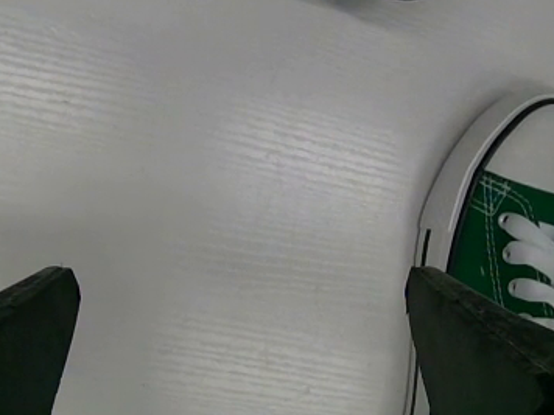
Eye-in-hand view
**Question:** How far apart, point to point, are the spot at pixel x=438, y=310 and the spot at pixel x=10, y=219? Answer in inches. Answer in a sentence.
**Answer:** It comes to 8.3 inches.

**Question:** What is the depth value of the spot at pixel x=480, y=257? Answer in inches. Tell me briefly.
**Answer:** About 12.4 inches from the camera.

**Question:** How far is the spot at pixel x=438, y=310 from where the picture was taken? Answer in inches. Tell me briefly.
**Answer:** About 5.1 inches.

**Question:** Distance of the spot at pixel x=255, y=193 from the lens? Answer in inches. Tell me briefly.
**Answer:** Somewhere near 12.2 inches.

